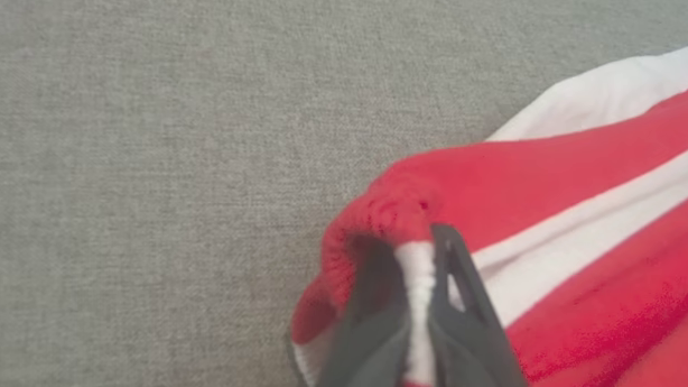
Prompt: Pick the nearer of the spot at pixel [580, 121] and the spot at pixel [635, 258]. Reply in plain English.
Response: Should be the spot at pixel [635, 258].

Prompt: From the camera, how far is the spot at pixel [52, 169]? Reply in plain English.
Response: Close to 15 cm.

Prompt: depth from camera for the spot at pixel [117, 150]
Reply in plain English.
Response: Looks like 15 cm.

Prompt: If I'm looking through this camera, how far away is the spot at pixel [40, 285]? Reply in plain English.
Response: Maybe 13 cm.

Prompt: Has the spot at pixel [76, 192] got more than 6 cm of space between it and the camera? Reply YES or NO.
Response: YES

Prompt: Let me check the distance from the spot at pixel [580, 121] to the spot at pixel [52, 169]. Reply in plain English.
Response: Best guess: 16 cm.

